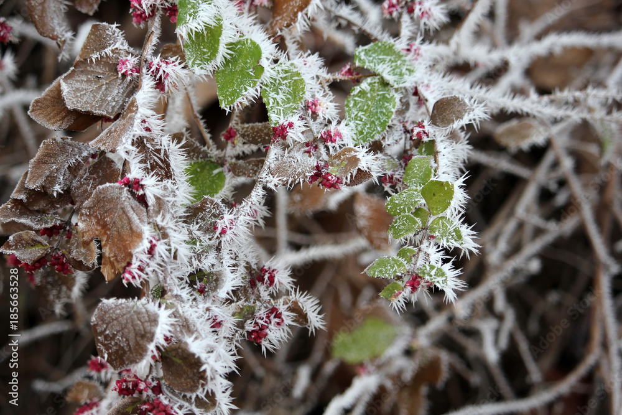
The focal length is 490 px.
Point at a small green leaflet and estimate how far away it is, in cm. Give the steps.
Location: (370, 109)
Opposite edges: (358, 144), (380, 79)
Apparent size = sqrt((380 - 358)^2 + (144 - 79)^2) = 69 px
Actual size ≈ 2.5 cm
Depth = focal length * actual size / apparent size = 490 * 2.5 / 69 = 17.8 cm
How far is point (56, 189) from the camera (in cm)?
17.4
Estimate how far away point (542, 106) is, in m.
0.22
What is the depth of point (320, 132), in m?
0.17
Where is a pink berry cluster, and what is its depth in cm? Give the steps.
Location: (140, 267)
Opposite edges: (125, 281), (156, 242)
Apparent size = sqrt((156 - 125)^2 + (281 - 242)^2) = 50 px
Actual size ≈ 1.5 cm
Depth = focal length * actual size / apparent size = 490 * 1.5 / 50 = 14.7 cm
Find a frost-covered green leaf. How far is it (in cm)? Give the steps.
Location: (239, 71)
Opposite edges: (223, 107), (252, 40)
Apparent size = sqrt((252 - 223)^2 + (107 - 40)^2) = 73 px
Actual size ≈ 2.5 cm
Depth = focal length * actual size / apparent size = 490 * 2.5 / 73 = 16.8 cm
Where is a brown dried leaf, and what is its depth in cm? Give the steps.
Location: (113, 226)
Opposite edges: (109, 183), (118, 274)
Apparent size = sqrt((118 - 109)^2 + (274 - 183)^2) = 91 px
Actual size ≈ 2.8 cm
Depth = focal length * actual size / apparent size = 490 * 2.8 / 91 = 15.1 cm
